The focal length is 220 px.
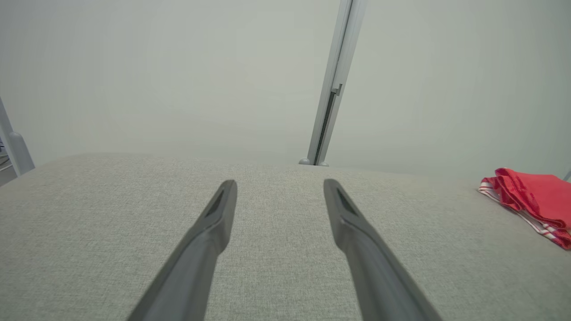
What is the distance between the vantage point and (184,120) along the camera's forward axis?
68.8 cm

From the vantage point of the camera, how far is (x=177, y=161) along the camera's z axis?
0.388 metres

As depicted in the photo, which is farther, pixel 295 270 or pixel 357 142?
pixel 357 142

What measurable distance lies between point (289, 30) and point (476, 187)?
1.957ft

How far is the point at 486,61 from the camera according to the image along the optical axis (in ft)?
2.036

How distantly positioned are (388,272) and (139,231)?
25.0 cm

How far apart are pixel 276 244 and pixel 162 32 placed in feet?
2.105

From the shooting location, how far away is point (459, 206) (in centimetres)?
36.4

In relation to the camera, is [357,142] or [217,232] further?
[357,142]

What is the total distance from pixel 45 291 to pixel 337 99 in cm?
70.0

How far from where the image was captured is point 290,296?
7.40 inches

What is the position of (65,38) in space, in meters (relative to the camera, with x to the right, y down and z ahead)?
(-0.594, -0.361, 0.556)

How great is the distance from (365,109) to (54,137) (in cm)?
102.5

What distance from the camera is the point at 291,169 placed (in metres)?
0.413

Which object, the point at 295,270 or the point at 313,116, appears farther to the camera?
the point at 313,116

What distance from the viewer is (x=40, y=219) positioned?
23.0cm

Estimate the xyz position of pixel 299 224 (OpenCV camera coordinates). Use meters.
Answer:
(0.019, 0.066, 0.267)

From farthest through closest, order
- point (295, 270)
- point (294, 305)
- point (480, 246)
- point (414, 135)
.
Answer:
1. point (414, 135)
2. point (480, 246)
3. point (295, 270)
4. point (294, 305)

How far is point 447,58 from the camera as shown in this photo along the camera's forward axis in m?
0.617

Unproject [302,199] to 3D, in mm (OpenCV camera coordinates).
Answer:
(27, 43, 318)

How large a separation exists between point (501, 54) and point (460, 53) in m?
0.135

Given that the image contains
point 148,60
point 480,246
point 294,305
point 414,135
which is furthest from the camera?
point 414,135

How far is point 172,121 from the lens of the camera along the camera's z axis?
27.08 inches
